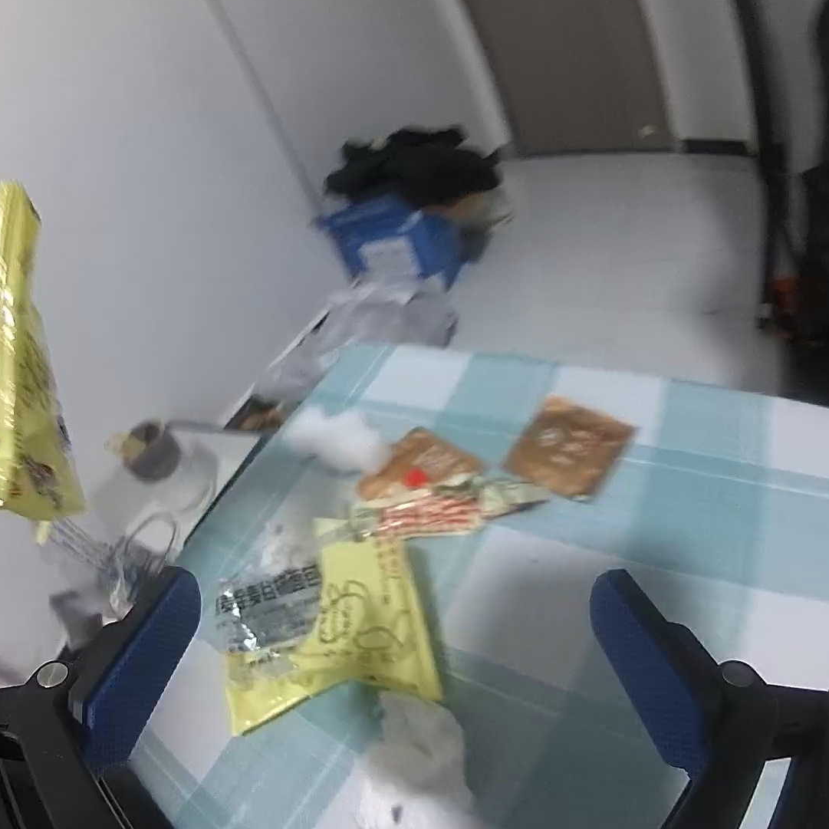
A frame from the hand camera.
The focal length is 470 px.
Q: If we cropped this photo down to only its right half, would the brown packet near column 566, row 451 still be in it?
A: yes
Q: To grab the brown packet near column 566, row 451 from the side while staying clear of the white tissue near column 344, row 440, approach from its left or right side, camera's view?
A: right
